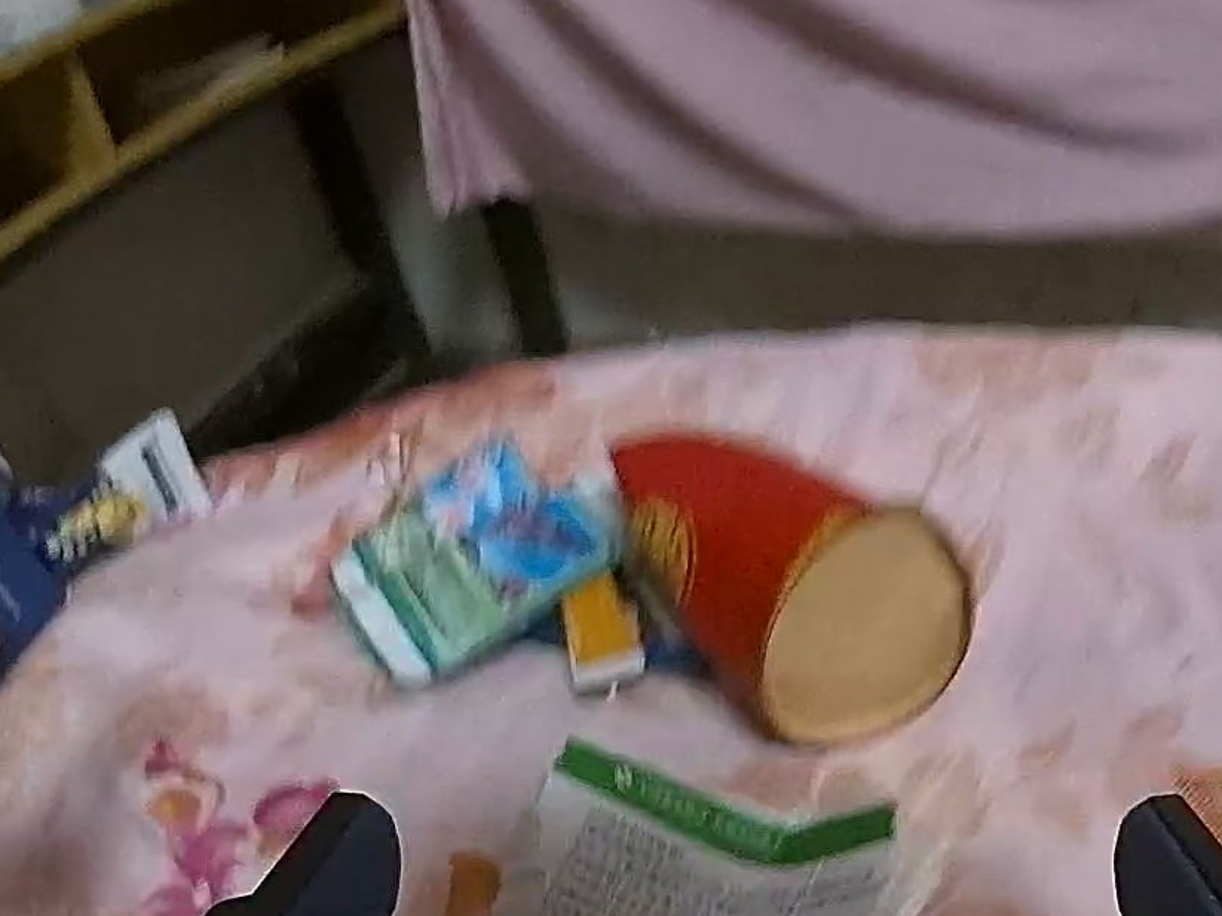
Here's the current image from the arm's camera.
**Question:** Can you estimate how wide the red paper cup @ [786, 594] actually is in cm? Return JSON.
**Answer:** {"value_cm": 4.8}

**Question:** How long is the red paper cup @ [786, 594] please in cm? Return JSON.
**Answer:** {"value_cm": 7.3}

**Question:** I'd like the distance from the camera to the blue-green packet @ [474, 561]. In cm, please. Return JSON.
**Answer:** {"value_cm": 21.4}

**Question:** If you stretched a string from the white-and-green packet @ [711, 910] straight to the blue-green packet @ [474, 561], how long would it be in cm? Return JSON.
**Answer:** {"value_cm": 10.9}

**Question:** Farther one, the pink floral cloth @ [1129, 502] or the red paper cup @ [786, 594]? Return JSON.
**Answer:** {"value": "pink floral cloth"}

